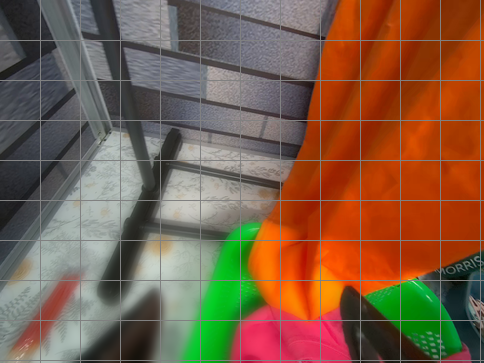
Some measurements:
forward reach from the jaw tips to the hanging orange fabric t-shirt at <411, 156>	0.080 m.
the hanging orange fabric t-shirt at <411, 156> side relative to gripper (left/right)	Right.
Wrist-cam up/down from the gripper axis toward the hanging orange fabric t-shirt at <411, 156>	Up.
